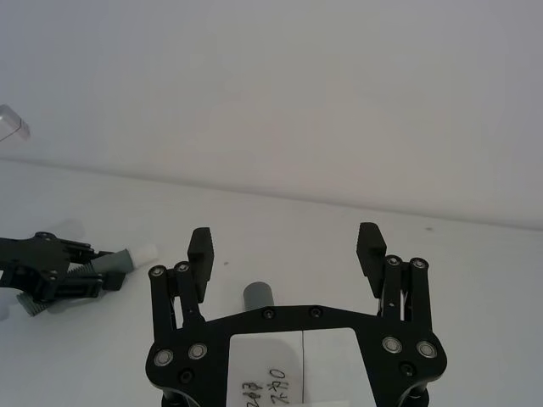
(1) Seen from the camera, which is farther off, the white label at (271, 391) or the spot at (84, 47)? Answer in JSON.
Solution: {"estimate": "spot at (84, 47)"}
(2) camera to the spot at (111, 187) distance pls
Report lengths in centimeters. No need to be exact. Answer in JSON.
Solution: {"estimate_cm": 49}
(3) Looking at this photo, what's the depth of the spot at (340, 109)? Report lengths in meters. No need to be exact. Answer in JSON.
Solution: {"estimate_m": 0.41}
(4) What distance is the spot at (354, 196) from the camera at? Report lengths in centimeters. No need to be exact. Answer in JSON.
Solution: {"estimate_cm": 48}
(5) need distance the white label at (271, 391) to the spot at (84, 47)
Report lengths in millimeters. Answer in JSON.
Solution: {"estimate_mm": 483}
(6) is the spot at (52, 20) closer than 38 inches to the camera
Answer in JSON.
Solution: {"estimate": true}
